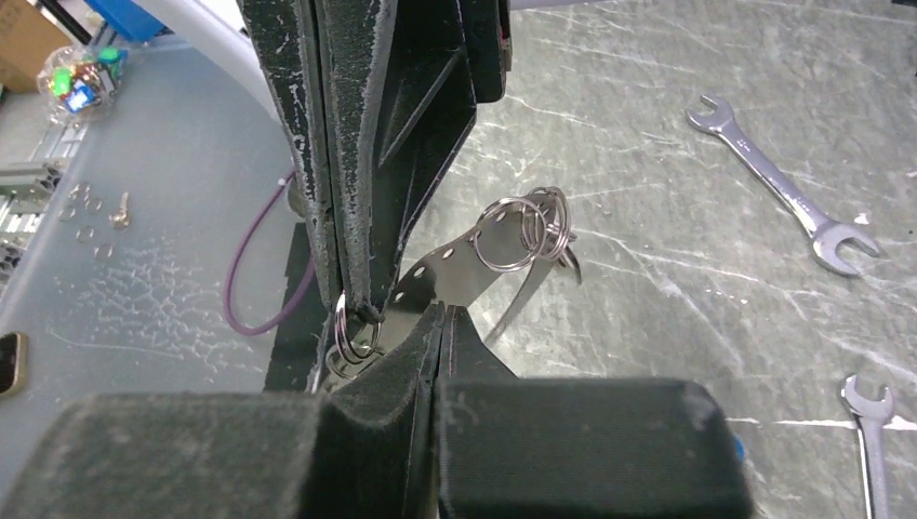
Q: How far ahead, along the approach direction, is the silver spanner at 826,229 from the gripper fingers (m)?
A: The silver spanner at 826,229 is 0.207 m ahead.
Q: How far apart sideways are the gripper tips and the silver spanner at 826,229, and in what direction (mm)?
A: I'd say 327 mm right.
